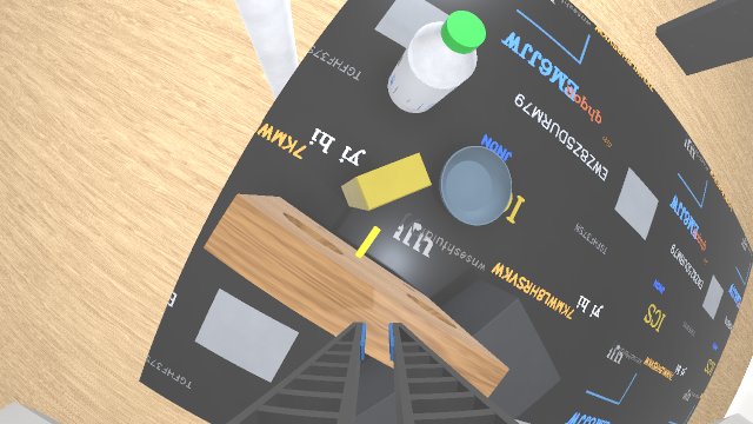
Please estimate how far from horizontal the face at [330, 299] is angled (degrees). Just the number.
0
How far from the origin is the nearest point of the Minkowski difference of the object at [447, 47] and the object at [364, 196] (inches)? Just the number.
2.8
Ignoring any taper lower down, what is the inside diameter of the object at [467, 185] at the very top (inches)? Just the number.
3.2
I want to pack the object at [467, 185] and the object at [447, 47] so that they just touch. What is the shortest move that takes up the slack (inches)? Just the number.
2.1
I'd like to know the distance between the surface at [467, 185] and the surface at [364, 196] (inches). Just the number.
7.7
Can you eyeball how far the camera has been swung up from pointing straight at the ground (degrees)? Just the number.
9
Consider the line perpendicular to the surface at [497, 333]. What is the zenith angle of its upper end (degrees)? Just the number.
0
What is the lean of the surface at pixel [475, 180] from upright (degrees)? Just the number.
90
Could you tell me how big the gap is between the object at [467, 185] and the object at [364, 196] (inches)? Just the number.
2.0
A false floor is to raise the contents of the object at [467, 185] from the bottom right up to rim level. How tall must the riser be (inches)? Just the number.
0.9
